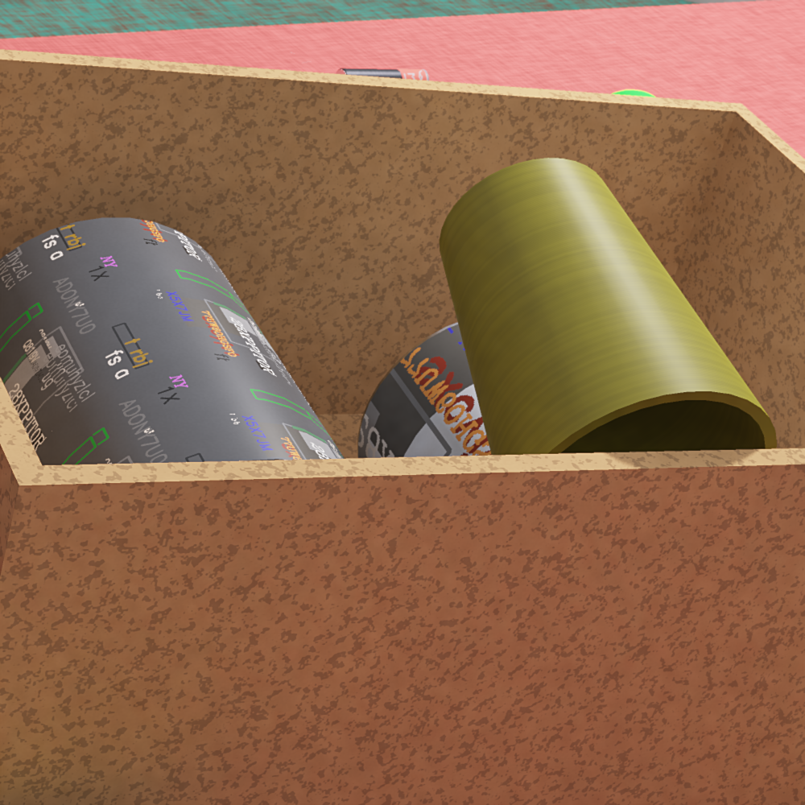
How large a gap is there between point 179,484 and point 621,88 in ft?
2.113

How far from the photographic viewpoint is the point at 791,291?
0.663 meters

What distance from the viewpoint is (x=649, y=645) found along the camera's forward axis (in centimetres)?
51.2

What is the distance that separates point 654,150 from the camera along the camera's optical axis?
683mm

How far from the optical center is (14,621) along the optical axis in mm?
426

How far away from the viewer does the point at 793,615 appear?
52.9cm

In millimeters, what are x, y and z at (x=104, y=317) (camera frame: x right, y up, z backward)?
(-76, 22, -541)

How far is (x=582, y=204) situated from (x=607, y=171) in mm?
150

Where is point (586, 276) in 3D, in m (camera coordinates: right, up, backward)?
(0.044, 0.030, -0.512)

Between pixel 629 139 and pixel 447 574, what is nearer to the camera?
pixel 447 574

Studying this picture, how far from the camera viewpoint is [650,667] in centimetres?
51.8

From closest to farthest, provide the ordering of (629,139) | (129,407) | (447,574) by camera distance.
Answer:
(447,574) → (129,407) → (629,139)

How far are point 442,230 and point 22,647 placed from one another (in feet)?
0.585

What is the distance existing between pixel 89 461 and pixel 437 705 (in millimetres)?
101

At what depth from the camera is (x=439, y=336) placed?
61.1 cm

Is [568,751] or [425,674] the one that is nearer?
[425,674]

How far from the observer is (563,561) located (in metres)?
0.483

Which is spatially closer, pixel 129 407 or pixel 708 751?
pixel 129 407

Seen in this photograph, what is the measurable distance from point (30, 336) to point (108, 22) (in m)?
2.206

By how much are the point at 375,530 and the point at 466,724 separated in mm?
72

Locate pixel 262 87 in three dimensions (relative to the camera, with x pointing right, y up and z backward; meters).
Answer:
(-0.040, 0.090, -0.610)

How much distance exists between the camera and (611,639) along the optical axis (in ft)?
1.658

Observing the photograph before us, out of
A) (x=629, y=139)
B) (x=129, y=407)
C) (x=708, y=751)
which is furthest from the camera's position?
(x=629, y=139)
